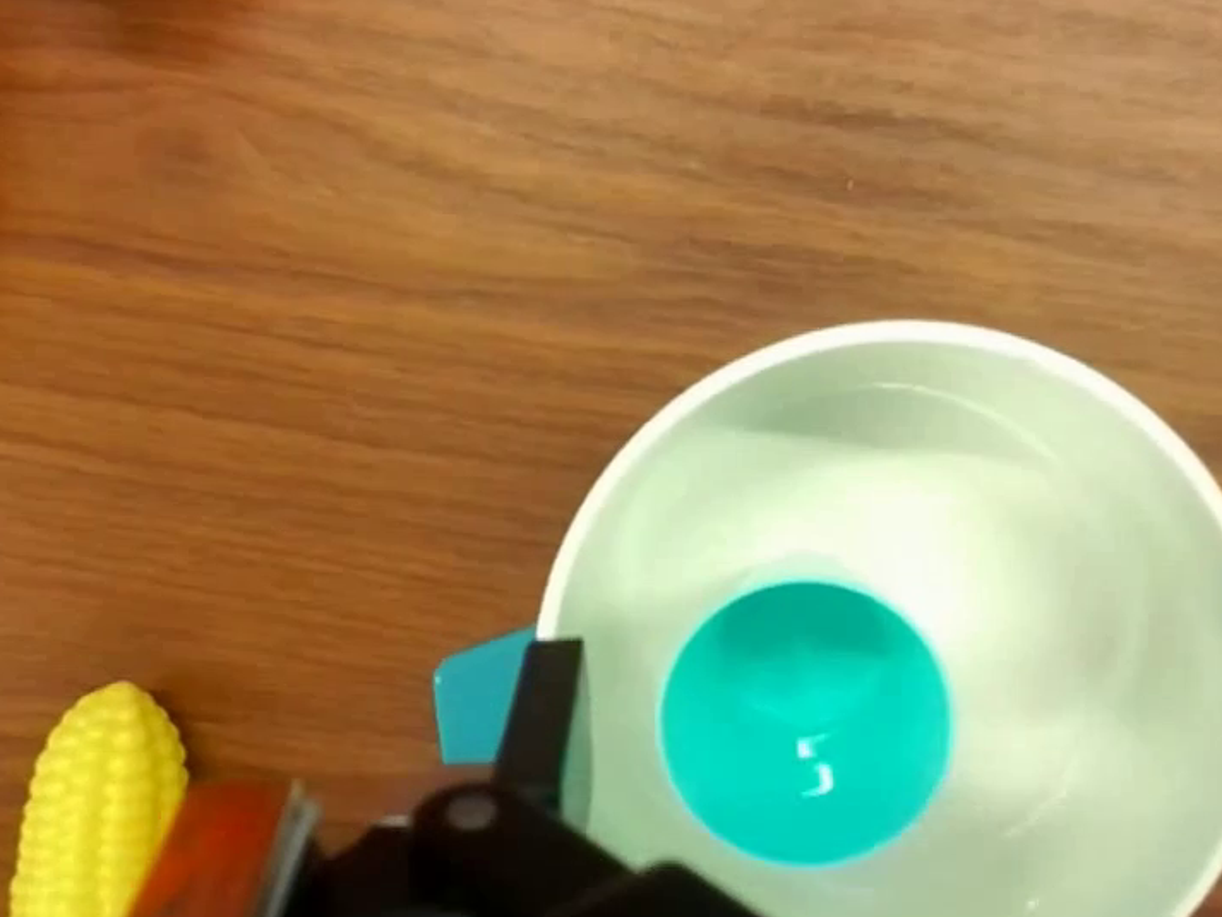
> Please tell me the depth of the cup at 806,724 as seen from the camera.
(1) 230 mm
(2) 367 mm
1
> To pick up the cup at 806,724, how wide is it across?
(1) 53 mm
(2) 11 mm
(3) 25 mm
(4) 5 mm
1
